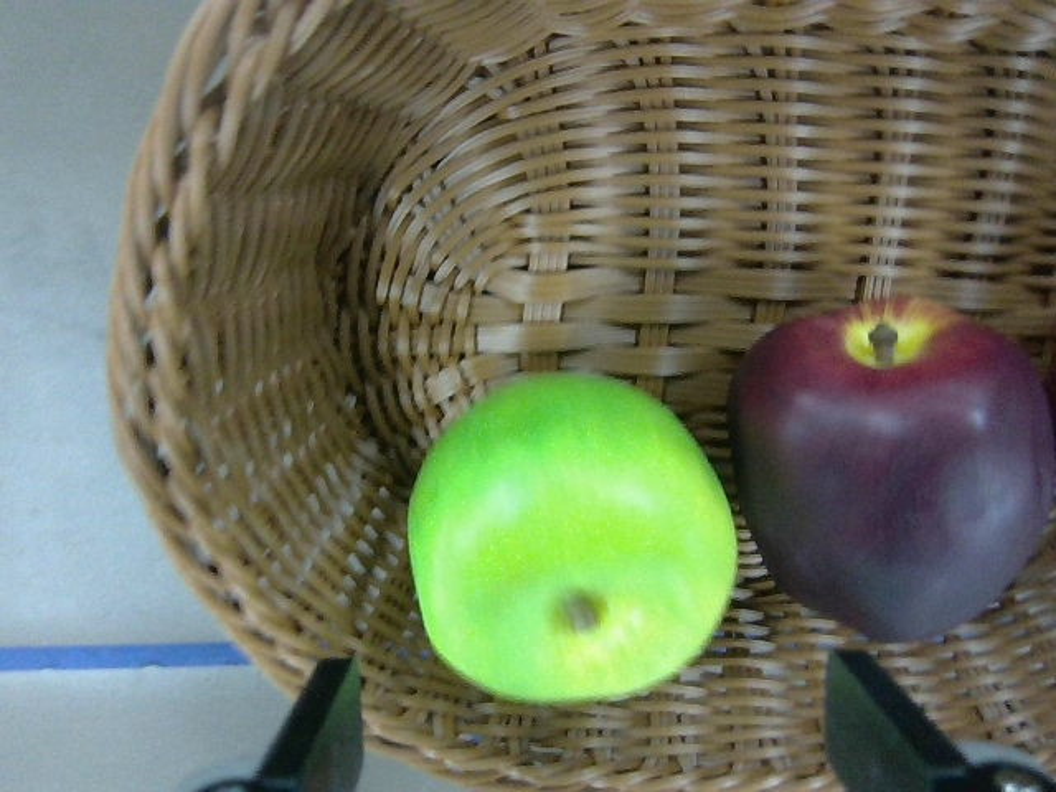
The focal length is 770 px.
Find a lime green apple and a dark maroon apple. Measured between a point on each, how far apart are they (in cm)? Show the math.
Lime green apple: pixel (573, 537), depth: about 16.6 cm
Dark maroon apple: pixel (893, 421), depth: about 17.5 cm
Offset in the image plane: about 7.7 cm
Depth offset = 17.5 - 16.6 = 0.9 cm
Straight-line distance = sqrt(offset in the image plane^2 + depth offset^2) = sqrt(7.7^2 + 0.9^2) = 7.8 cm
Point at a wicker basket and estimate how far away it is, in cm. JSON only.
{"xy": [405, 205], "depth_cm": 21.2}
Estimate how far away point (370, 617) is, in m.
0.211
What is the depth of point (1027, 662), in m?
0.240
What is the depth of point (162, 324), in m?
0.157
